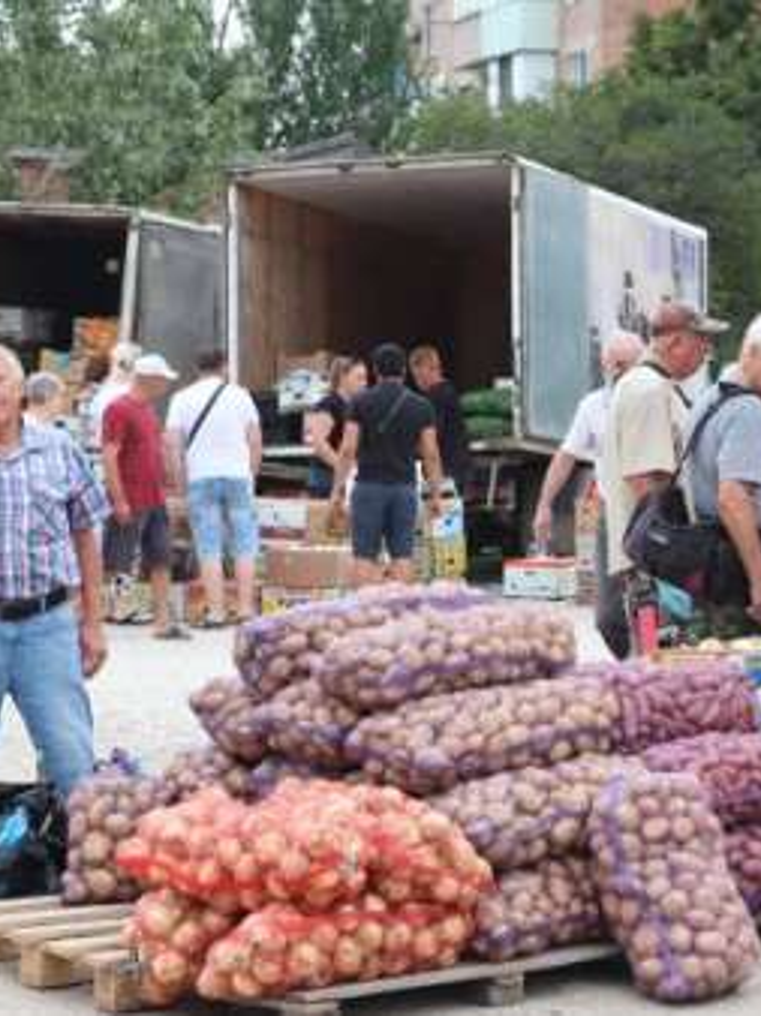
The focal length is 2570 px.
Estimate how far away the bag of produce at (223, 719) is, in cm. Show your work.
Opposite edges: (203, 683), (261, 760)
Real span ≈ 28.0 cm
Apparent span = √((261 − 203)² + (760 − 683)²) = 96 px
Depth = focal length × real span / apparent span = 2570 × 28.0 / 96 = 749.6 cm
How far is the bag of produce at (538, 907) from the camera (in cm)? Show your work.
Opposite edges: (469, 945), (604, 916)
Real span ≈ 37.4 cm
Apparent span = √((604 − 469)² + (945 − 916)²) = 138 px
Depth = focal length × real span / apparent span = 2570 × 37.4 / 138 = 696.5 cm
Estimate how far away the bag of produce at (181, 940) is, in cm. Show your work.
Opposite edges: (189, 898), (148, 1005)
Real span ≈ 29.7 cm
Apparent span = √((189 − 148)² + (1005 − 898)²) = 115 px
Depth = focal length × real span / apparent span = 2570 × 29.7 / 115 = 663.7 cm
